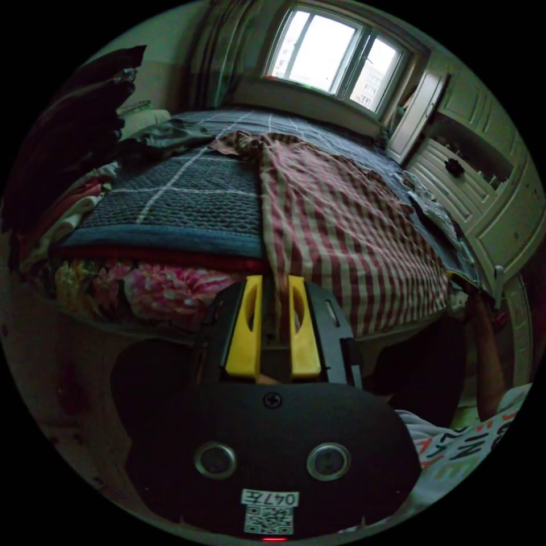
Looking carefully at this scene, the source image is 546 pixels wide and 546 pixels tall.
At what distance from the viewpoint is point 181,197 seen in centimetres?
24.3

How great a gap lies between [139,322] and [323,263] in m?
0.281

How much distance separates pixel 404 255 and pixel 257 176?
40.6 cm

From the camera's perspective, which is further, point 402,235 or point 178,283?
point 402,235

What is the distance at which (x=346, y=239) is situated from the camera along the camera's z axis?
10.89 inches

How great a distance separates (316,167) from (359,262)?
0.412 meters

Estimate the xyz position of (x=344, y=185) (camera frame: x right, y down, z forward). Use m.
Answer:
(0.232, -0.303, 0.449)

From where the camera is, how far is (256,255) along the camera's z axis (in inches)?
8.58

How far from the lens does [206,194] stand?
0.263 m

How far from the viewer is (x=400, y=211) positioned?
1.640 ft

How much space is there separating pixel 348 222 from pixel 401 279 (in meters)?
0.170

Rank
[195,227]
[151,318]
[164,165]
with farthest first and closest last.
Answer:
[164,165] → [195,227] → [151,318]

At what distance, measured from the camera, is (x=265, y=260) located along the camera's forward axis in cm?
22.0

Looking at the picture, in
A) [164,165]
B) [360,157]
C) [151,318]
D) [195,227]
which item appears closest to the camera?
[151,318]

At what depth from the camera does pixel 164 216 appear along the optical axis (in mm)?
208

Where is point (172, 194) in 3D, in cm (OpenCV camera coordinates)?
(-19.3, -15.6, 24.1)

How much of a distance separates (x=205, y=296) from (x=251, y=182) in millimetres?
266

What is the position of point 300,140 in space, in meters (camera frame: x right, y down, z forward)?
(0.115, -0.609, 0.557)

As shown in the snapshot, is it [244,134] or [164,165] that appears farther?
[244,134]

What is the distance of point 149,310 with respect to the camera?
16.5 cm

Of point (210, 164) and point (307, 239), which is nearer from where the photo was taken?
point (307, 239)

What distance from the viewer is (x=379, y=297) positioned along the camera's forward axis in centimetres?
24.6

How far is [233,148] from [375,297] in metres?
0.585
